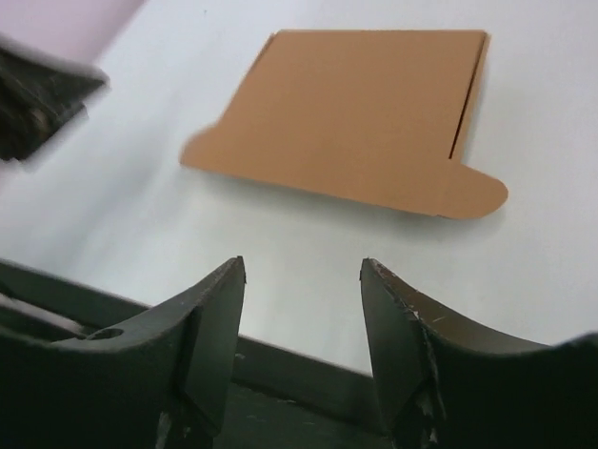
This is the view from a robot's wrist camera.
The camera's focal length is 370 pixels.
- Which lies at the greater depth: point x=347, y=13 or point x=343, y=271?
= point x=347, y=13
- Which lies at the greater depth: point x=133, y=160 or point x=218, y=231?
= point x=133, y=160
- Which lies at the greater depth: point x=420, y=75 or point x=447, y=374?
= point x=420, y=75
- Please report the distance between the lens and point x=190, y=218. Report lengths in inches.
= 17.9
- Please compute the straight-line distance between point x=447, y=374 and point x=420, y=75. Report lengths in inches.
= 15.5
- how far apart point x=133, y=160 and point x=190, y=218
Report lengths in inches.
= 6.4
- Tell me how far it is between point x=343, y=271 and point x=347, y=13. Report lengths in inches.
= 18.0
